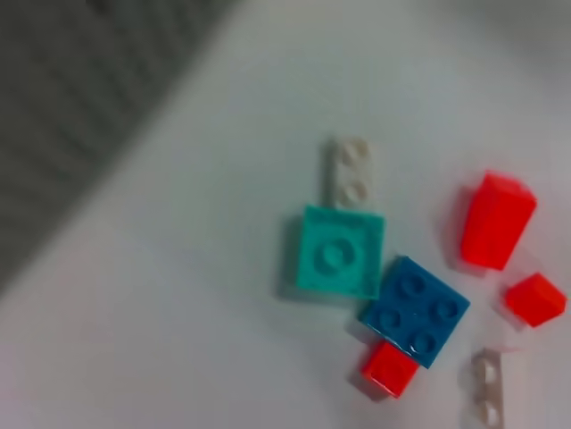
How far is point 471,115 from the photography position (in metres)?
0.226

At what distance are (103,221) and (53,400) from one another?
71mm

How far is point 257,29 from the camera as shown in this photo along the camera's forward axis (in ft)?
0.730

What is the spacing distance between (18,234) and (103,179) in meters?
0.046

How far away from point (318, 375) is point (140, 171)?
0.108m

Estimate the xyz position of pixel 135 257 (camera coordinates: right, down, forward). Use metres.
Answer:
(-0.057, 0.016, 0.215)

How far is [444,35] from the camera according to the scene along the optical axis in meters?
0.227

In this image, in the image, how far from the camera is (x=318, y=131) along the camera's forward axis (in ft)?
0.728

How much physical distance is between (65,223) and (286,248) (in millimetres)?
86

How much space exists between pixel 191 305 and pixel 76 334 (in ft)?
0.148

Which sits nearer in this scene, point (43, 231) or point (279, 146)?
point (43, 231)

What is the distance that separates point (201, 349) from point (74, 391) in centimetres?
5.0

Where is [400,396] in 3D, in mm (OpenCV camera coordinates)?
(48, 71, 217)

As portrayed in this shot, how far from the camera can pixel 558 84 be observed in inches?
9.00

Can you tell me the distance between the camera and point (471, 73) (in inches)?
8.93

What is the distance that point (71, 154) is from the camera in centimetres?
16.4

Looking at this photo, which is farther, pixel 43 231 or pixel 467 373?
pixel 467 373

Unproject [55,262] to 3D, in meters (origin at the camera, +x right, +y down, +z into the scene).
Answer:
(-0.087, 0.017, 0.213)

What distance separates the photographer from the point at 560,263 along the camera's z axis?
225 millimetres

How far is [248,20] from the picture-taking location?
0.729 ft
